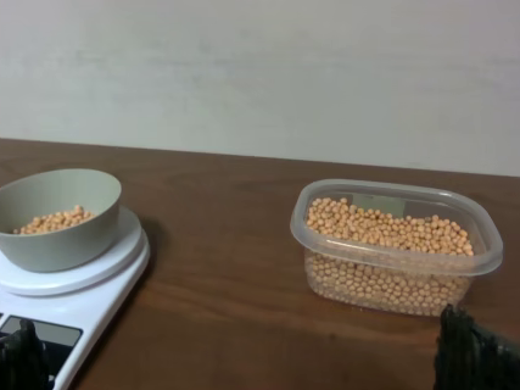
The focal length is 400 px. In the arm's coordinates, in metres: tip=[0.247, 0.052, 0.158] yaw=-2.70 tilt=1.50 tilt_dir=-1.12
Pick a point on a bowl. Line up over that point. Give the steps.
Bowl: pixel (28, 202)
Spot straight below the gripper: below the image
Gap right in the image ≈ -0.202 m
Gap up in the image ≈ 0.275 m
Image right, in the arm's axes = (cos(yaw), sin(yaw)) = (cos(-2.70), sin(-2.70)) = (-0.904, -0.427)
Image up, in the arm's axes = (-sin(yaw), cos(yaw)) = (0.427, -0.904)
Move = gap right * image right + gap up * image up = -0.202 * (-0.904, -0.427) + 0.275 * (0.427, -0.904) = (0.300, -0.162) m
Target = tip + move = (0.247, 0.052) + (0.300, -0.162) = (0.547, -0.110) m
Distance to move = sqrt(0.300^2 + (-0.162)^2) = 0.341 m
Lined up before the move (within 0.02 m)? 0.341 >= 0.02, so no
